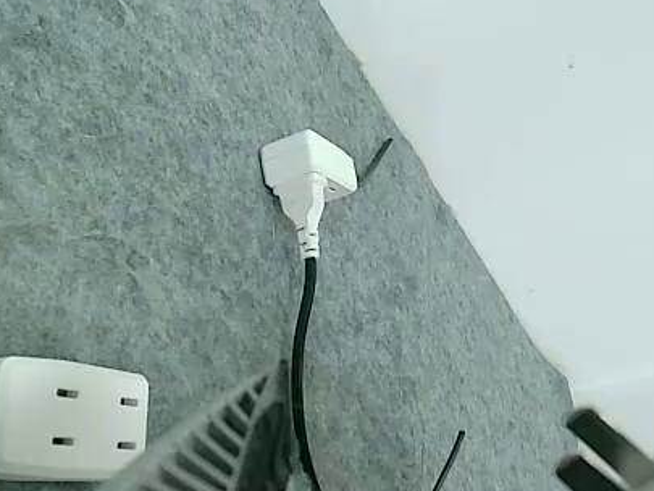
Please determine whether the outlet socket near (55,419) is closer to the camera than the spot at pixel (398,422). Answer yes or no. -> yes
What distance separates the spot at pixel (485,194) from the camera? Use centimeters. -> ~58.0 centimeters
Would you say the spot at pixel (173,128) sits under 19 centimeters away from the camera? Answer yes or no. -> no
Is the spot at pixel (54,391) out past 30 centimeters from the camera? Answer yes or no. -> no
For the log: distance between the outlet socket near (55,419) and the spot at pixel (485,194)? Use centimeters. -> ~44.9 centimeters
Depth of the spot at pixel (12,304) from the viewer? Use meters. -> ~0.204 meters
